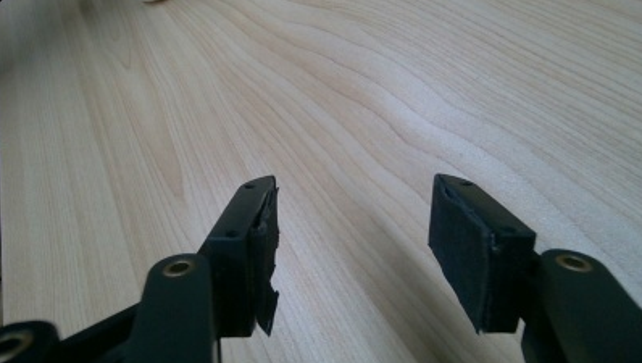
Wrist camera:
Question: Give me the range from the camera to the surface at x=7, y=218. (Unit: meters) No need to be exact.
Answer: 0.23m

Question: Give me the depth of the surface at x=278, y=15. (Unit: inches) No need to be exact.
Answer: 9in

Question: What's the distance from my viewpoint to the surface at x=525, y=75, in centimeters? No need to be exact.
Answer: 16cm

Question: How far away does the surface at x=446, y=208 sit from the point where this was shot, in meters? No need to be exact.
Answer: 0.09m

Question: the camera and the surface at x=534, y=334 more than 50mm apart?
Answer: Yes

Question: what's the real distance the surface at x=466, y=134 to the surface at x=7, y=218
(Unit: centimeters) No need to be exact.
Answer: 29cm

